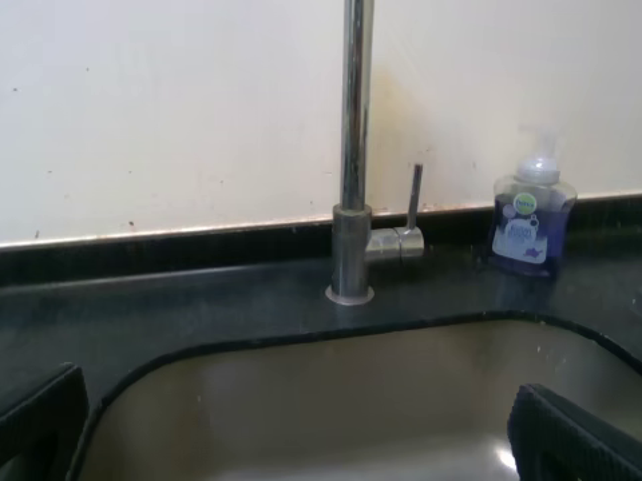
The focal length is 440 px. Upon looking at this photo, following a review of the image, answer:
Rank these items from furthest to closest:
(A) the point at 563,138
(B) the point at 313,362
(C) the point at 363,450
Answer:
(A) the point at 563,138 > (C) the point at 363,450 > (B) the point at 313,362

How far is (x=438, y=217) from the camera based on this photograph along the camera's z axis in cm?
52.5

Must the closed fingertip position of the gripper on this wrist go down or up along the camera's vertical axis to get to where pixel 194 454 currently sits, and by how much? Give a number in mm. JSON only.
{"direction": "down", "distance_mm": 148}

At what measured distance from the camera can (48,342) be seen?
1.236 feet

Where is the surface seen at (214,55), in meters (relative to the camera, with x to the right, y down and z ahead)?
(-0.103, -0.179, 0.419)

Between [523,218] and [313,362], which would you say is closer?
[313,362]

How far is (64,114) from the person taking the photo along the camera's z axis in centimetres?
41.2

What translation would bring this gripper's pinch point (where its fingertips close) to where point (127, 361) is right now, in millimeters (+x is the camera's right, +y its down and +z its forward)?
(-156, 69, 255)

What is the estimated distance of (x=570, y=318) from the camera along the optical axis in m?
0.410

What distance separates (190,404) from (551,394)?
336 millimetres

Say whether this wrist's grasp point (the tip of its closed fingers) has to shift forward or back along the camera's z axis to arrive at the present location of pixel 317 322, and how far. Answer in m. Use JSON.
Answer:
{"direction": "forward", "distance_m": 0.303}

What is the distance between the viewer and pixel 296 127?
46.2 centimetres

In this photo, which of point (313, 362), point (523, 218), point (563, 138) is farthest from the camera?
point (563, 138)

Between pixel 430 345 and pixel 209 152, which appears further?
pixel 209 152

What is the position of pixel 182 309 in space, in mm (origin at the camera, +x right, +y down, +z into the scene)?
(-136, 68, 423)

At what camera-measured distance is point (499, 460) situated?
1.456ft

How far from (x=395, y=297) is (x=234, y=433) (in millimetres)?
199

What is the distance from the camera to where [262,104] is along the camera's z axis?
0.446 metres

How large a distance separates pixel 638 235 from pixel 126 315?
0.608 meters

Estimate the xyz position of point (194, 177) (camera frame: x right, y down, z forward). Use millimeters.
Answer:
(-135, -68, 461)

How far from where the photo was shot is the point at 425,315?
0.413 metres

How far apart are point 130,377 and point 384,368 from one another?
0.219 m

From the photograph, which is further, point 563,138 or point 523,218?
point 563,138

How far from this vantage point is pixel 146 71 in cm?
41.2

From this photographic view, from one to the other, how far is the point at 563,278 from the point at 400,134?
9.10 inches

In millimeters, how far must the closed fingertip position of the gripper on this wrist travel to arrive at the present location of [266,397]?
309

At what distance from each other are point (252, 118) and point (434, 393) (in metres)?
0.326
